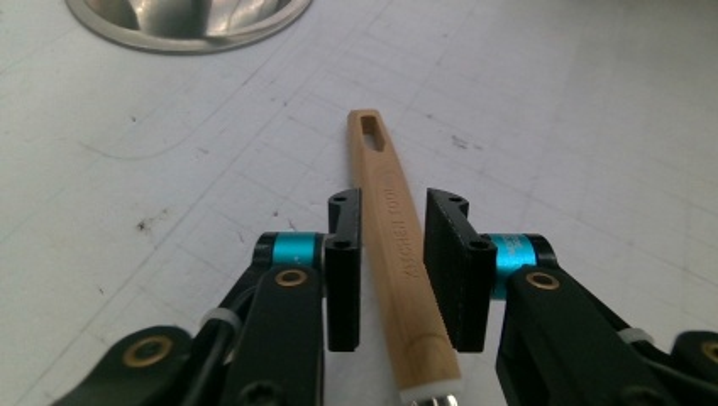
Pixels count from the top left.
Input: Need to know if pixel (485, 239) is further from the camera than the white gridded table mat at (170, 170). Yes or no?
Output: No.
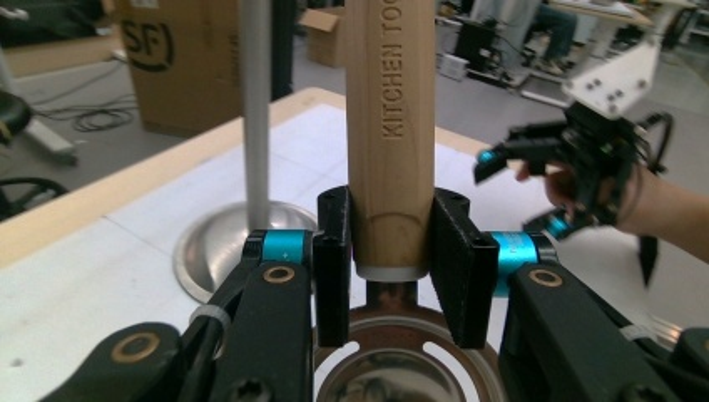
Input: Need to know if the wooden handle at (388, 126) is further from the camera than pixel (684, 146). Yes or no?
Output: No.
